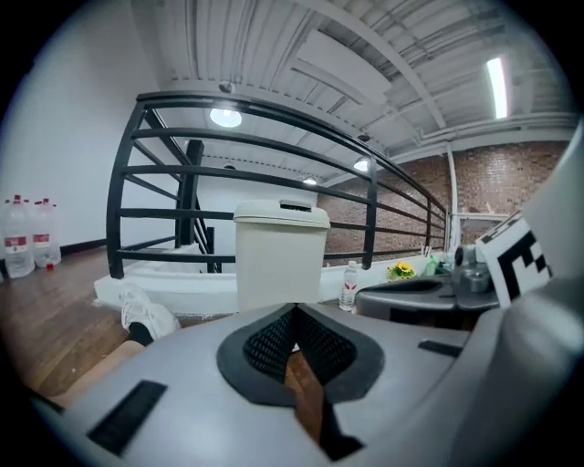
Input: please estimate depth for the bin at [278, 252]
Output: 0.25 m.
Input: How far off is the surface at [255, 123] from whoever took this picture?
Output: 2.76 m.
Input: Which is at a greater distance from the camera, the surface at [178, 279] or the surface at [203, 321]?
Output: The surface at [178, 279].
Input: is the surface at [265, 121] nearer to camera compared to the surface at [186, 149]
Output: Nope.
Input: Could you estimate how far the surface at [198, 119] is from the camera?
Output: 2.44 m.
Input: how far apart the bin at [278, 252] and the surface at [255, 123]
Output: 3.81 m.
